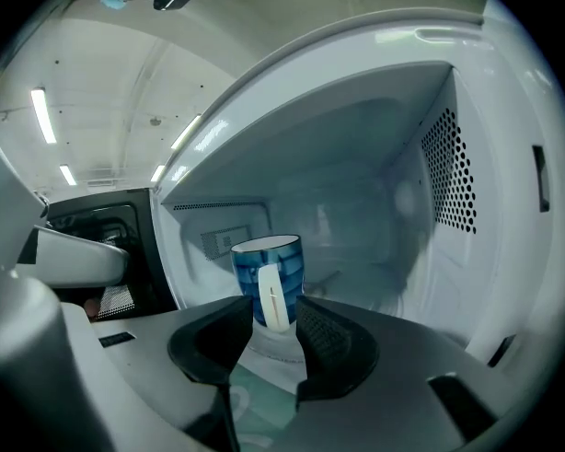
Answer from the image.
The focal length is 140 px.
Tell me if the point at (185, 208) is nearer to the camera than 440 mm.

yes

Can you tell how far the point at (150, 226) is from the camera? Reply in plain English.

Estimated at 152 mm.

Say the depth of the point at (214, 278). Reply in plain English.

The depth is 229 mm.

In this picture, how far from the camera is the point at (158, 226)? Reply in plain English.

The depth is 157 mm.

Say the depth of the point at (202, 115). Reply in plain English.

That's 70 mm.

Depth difference? the point at (218, 228) vs. the point at (170, 181). Reply in plain English.

135 mm behind.

How much is the distance from the point at (185, 208) to the point at (170, 181)? Reply in plain English.

77 mm or so.

